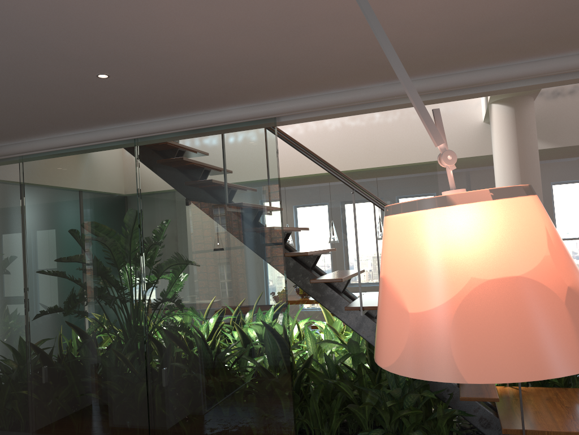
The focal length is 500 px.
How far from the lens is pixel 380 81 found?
2496mm

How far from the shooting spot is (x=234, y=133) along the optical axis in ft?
9.48

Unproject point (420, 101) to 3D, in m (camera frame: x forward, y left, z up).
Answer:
(0.78, -0.20, 0.18)

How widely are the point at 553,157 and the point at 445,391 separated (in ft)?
10.4

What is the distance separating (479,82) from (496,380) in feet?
6.85

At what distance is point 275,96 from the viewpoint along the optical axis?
2637mm

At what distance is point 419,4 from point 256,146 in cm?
135

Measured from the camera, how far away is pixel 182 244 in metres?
2.97

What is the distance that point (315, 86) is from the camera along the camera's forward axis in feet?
8.26

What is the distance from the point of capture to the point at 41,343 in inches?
129

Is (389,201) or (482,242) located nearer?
(482,242)

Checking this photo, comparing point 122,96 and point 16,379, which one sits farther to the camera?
point 16,379

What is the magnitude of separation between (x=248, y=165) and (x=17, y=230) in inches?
68.9

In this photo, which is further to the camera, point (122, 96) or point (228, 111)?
point (228, 111)

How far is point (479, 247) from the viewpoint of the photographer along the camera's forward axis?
2.15 ft

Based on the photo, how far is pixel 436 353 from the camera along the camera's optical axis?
25.7 inches

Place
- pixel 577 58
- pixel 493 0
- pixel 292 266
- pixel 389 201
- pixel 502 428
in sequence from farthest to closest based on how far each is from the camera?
1. pixel 389 201
2. pixel 292 266
3. pixel 502 428
4. pixel 577 58
5. pixel 493 0

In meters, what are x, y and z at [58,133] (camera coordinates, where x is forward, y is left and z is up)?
(3.11, 1.43, 0.52)

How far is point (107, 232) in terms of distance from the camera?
10.3 feet

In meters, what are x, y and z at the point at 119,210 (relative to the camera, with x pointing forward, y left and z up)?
(3.12, 1.06, 0.04)

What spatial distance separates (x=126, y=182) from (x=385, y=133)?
2745 millimetres

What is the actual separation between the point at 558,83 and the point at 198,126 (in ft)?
6.24

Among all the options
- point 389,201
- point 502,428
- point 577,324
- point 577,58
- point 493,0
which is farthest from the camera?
point 389,201
